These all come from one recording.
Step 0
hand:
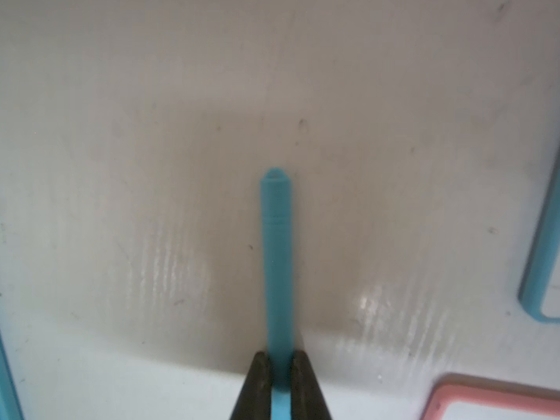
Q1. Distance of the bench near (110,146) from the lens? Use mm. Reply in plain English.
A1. Depth: 75 mm.

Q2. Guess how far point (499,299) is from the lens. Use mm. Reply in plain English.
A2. The depth is 83 mm.

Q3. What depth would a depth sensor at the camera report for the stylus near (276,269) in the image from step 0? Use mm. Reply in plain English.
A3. Depth: 81 mm.

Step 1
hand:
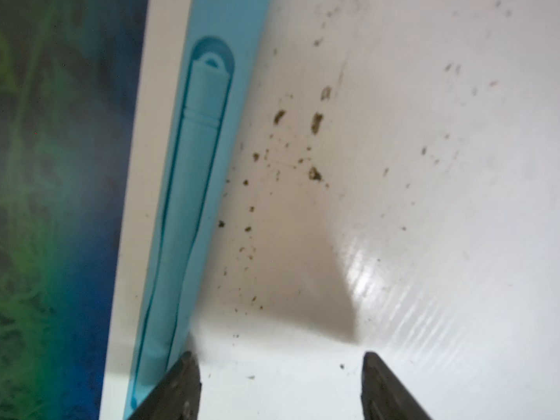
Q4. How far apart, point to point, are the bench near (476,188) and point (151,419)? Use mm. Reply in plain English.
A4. Just about 113 mm.

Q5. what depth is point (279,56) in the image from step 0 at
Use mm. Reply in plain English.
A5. 68 mm.

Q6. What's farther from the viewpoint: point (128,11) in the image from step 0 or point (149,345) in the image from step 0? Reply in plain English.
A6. Point (149,345) in the image from step 0 sits farther back.

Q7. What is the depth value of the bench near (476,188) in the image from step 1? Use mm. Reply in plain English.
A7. The depth is 85 mm.

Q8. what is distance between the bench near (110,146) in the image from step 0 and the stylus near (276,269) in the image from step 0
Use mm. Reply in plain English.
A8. My estimate is 59 mm.

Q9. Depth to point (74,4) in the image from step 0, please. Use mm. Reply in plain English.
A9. It's 67 mm away.

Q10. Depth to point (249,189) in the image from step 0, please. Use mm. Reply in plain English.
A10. Roughly 78 mm from the viewpoint.

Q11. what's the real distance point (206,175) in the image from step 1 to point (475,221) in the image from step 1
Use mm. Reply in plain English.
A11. My estimate is 90 mm.

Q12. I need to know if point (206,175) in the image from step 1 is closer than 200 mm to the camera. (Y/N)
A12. Y

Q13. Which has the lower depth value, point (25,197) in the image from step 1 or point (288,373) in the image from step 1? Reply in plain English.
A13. That's point (25,197) in the image from step 1.

